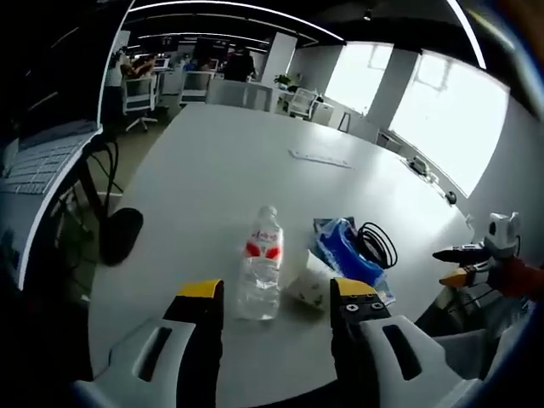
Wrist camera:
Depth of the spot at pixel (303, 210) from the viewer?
0.382 meters

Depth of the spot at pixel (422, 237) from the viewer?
0.457 meters

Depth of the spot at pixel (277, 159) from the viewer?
0.532 meters

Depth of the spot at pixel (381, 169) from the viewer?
0.837 meters

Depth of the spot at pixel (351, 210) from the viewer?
0.439 meters

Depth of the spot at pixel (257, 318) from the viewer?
0.188 meters

